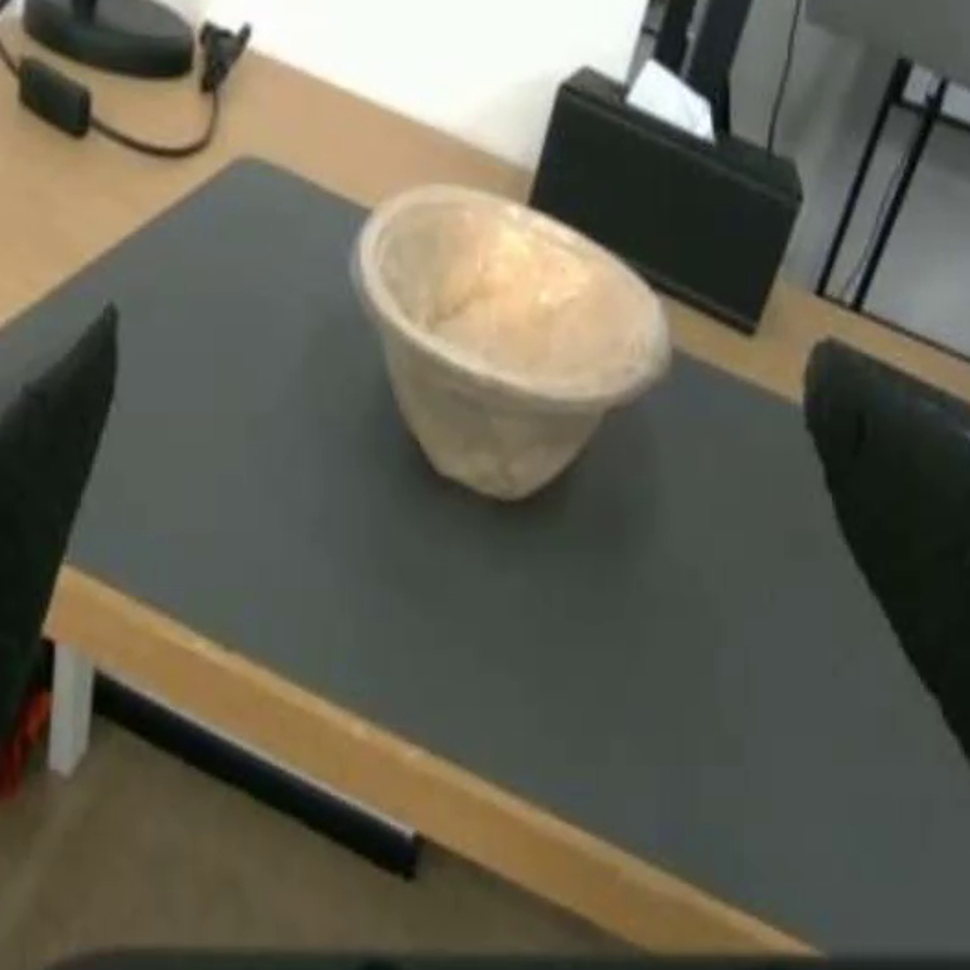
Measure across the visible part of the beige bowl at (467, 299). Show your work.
Actual size: about 13.7 cm
Endpoints: (380, 209), (593, 430)
Apparent size = sqrt((593 - 380)^2 + (430 - 209)^2) = 307 px
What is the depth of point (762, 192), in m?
0.679
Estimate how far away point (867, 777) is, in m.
0.356
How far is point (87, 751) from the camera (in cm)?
123.1
